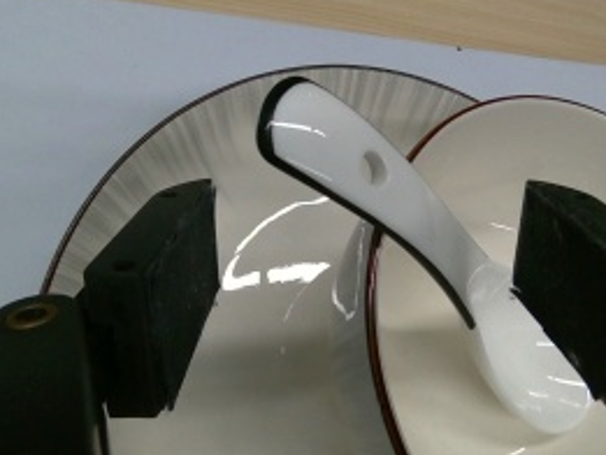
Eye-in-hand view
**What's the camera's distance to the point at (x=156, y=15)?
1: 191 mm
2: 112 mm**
1

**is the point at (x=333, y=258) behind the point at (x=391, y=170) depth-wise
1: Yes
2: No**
1

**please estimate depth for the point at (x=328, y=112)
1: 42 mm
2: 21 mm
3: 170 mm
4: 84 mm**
4

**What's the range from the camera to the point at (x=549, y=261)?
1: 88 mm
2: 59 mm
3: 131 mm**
1

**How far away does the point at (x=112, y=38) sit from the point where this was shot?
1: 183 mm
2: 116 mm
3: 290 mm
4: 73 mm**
1

